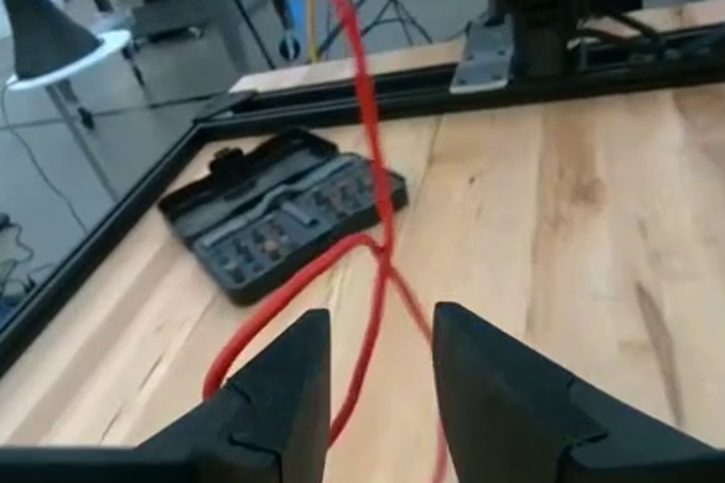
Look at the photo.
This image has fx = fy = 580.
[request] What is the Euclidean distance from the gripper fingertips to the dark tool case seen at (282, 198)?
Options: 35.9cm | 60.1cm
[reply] 35.9cm
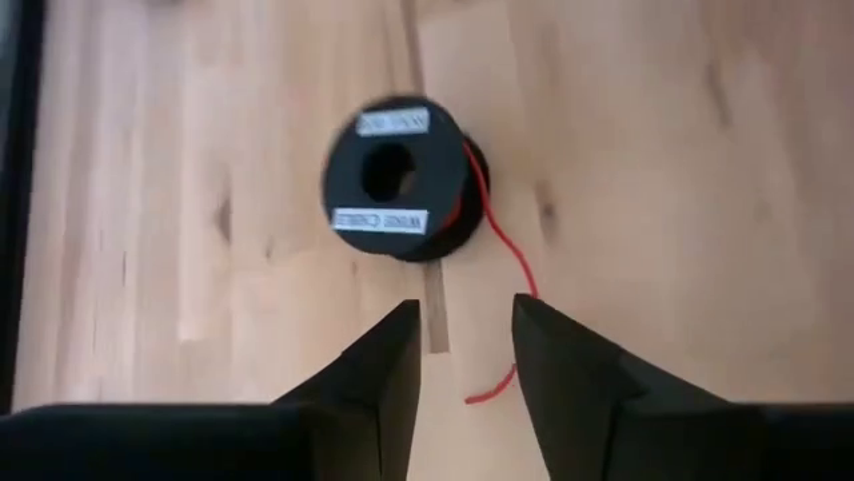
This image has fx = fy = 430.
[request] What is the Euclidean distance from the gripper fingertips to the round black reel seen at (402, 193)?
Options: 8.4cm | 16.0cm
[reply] 8.4cm
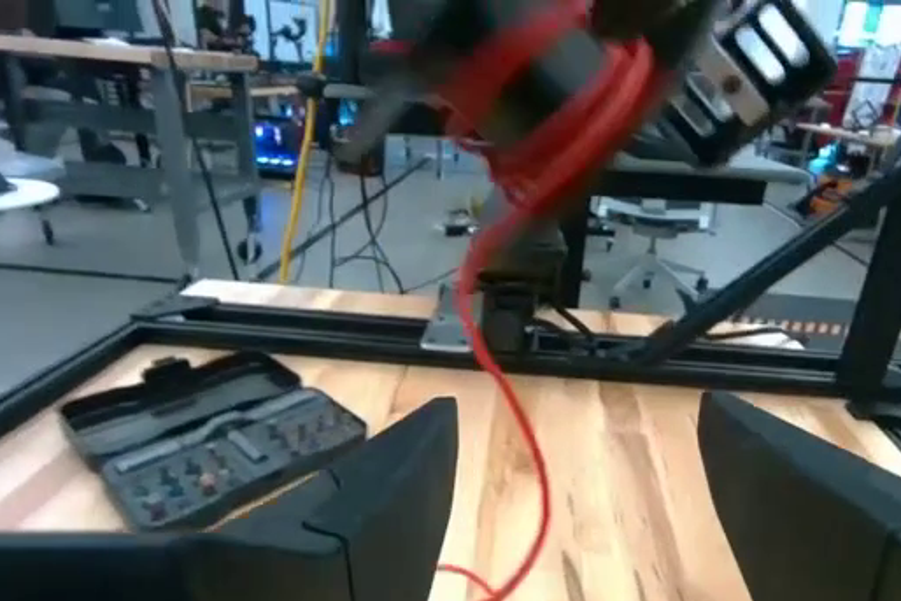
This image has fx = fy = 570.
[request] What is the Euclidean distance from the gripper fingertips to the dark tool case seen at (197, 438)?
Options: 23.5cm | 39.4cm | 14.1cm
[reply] 39.4cm
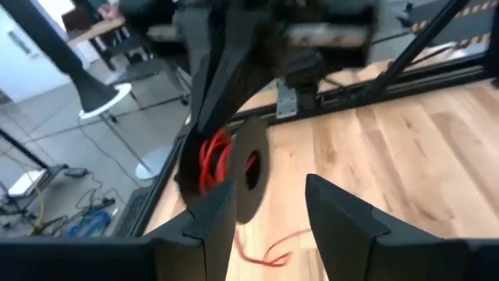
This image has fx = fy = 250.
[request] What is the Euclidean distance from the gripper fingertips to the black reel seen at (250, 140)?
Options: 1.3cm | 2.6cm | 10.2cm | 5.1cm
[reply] 5.1cm
